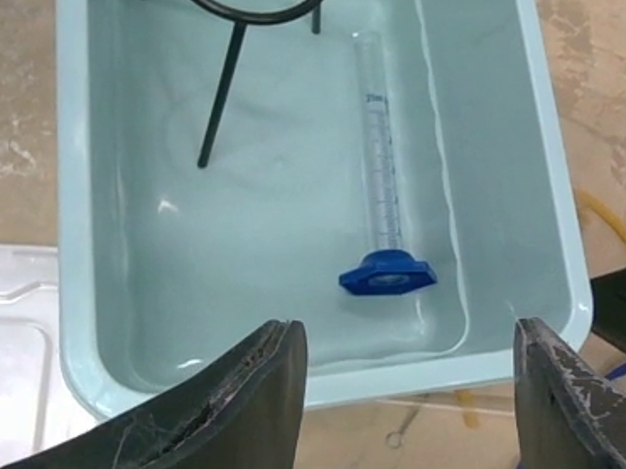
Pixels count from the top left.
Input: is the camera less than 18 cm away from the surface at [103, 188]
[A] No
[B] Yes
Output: [A] No
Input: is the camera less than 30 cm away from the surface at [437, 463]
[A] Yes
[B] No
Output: [B] No
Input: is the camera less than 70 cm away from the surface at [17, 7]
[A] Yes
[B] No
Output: [A] Yes
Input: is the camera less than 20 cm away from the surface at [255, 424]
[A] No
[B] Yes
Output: [B] Yes
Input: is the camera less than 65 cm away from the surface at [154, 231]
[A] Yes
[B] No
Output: [A] Yes
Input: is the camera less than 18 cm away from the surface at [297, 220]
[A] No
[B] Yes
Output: [A] No
